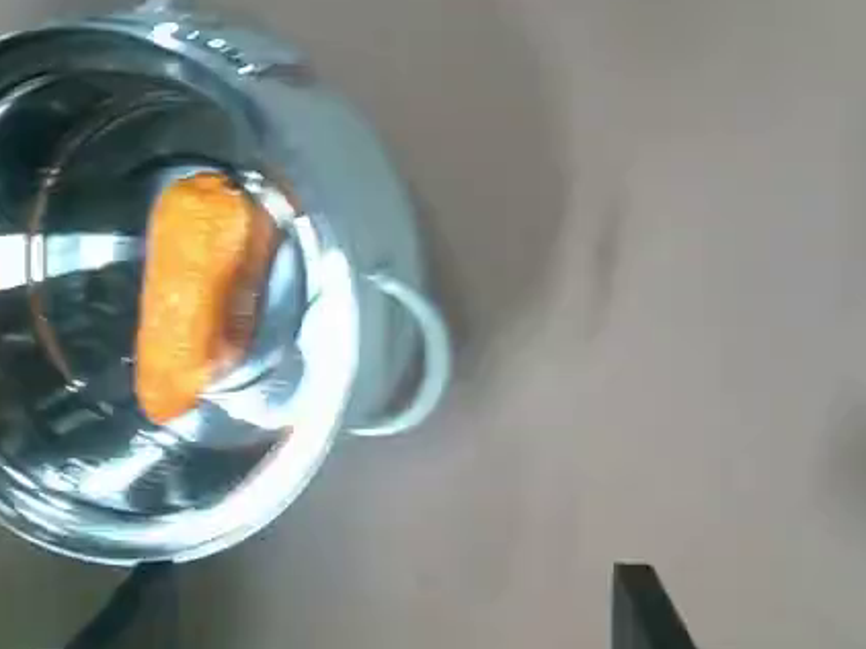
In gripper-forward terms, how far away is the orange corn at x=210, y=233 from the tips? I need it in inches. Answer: 9.9 inches.
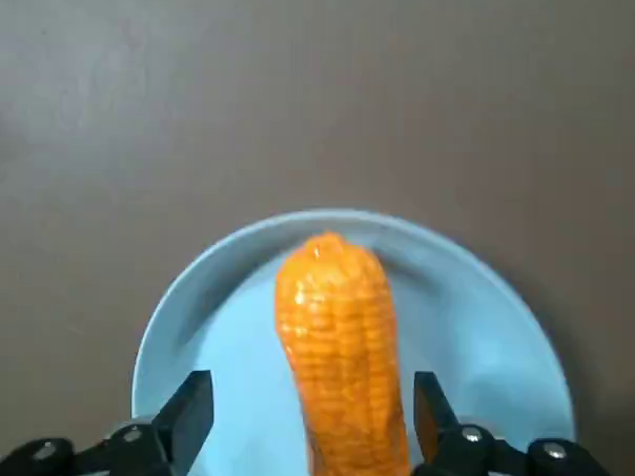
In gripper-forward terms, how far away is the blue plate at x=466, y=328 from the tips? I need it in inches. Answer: 0.6 inches.
